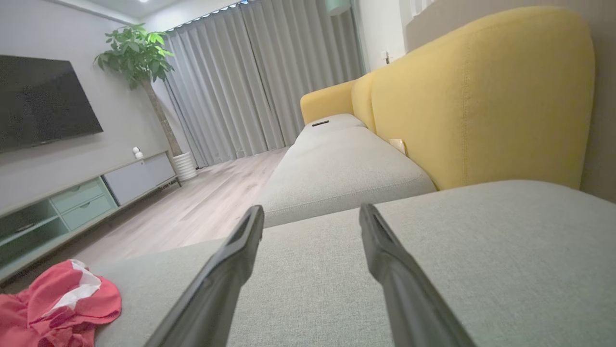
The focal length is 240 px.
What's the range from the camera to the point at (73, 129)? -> 216.1 centimeters
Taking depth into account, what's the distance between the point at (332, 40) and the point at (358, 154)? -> 315.1 centimeters
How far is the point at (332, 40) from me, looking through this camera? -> 332.1 centimeters
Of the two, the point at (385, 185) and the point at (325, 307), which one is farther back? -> the point at (385, 185)
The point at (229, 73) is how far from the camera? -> 355.9 centimeters
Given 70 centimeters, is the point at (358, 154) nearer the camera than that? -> no
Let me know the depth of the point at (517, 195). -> 39.1 centimeters
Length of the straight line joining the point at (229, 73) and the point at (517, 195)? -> 395.9 centimeters
